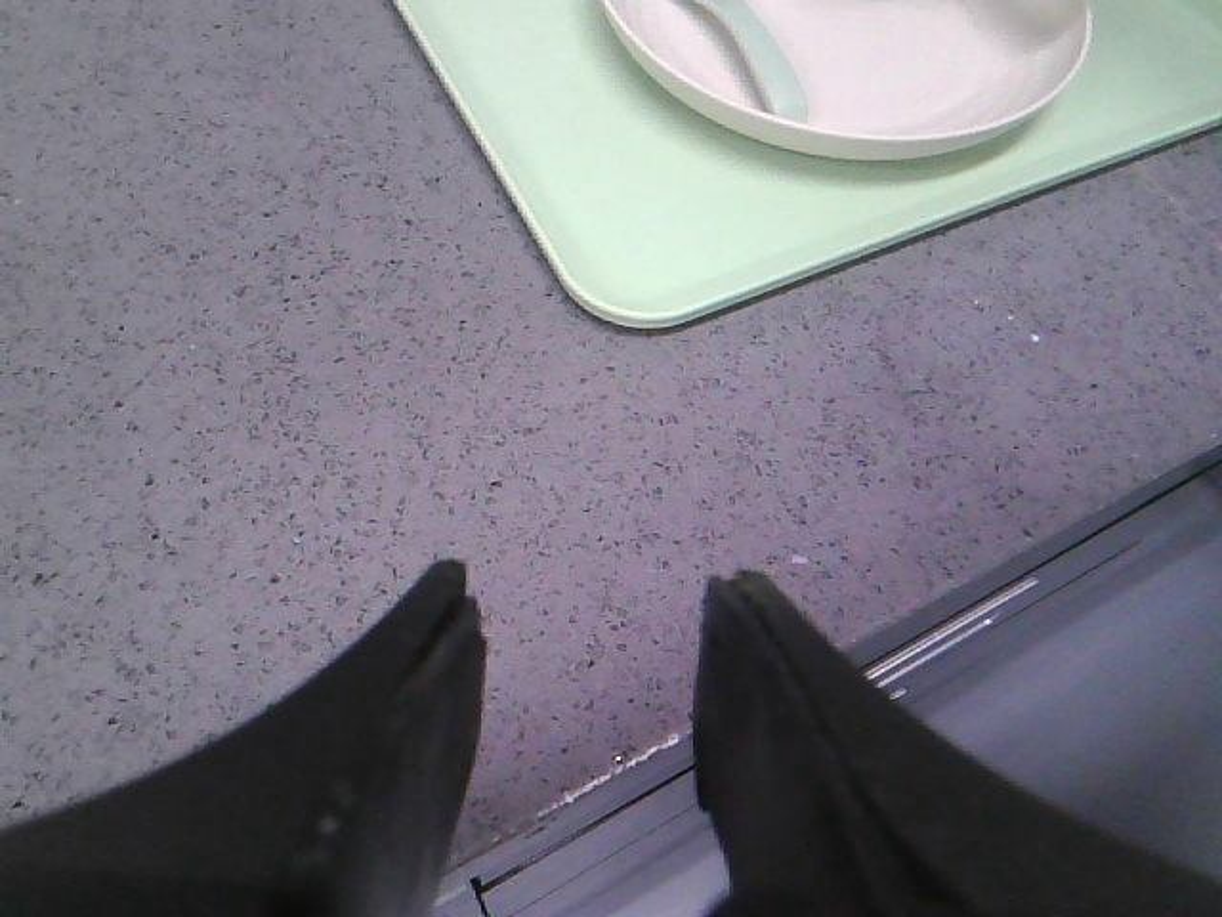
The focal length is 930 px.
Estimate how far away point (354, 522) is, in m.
0.297
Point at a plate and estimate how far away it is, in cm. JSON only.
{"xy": [898, 77], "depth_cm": 42.8}
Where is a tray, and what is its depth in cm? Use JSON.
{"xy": [648, 213], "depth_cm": 37.4}
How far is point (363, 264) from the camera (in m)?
0.353
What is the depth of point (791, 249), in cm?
36.9
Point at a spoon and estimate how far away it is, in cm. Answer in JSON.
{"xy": [743, 48], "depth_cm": 41.1}
